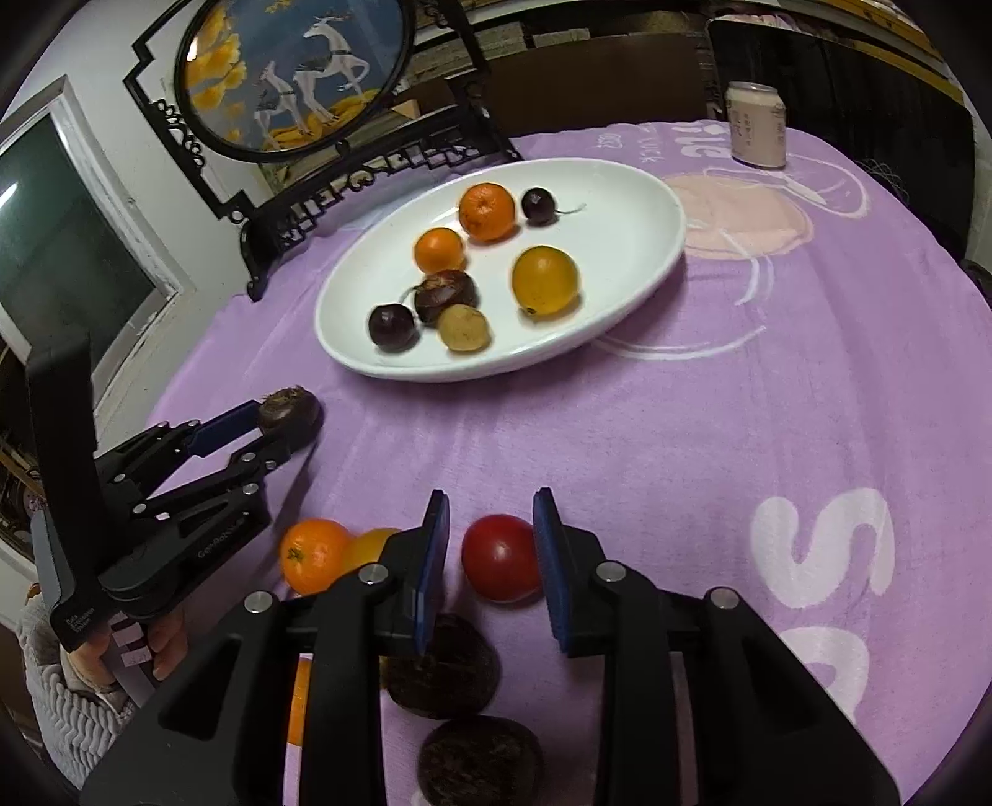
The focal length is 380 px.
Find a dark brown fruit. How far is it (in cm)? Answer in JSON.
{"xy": [446, 684], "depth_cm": 9.8}
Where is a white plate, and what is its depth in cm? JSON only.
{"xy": [625, 242], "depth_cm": 22.4}
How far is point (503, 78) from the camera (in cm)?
77.7
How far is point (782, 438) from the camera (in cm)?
12.5
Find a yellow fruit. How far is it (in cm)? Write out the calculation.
Location: (545, 275)
Opposite edges: (511, 280), (578, 280)
Size in pixels = 578 - 511 = 67 px
Physical size ≈ 3.4 cm
Depth = focal length * physical size / size in pixels = 380 * 3.4 / 67 = 19.3 cm
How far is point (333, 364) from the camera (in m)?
0.254
